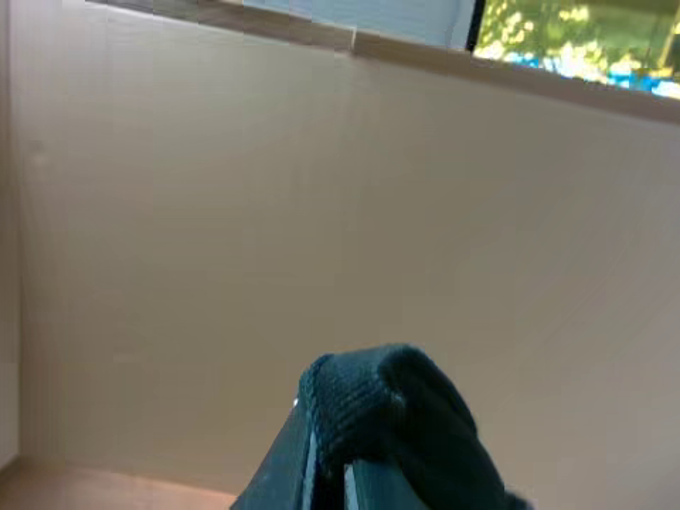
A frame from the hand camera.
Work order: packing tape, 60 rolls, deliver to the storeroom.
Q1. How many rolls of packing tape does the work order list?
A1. 60 rolls

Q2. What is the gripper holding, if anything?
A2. It is holding a piece of dark, knitted-looking fabric.

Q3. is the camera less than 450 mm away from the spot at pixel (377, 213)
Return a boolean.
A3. false

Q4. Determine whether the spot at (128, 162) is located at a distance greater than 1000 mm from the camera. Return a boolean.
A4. false

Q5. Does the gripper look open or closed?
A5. Closed, around some fabric

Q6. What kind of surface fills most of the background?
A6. A plain beige or tan surface

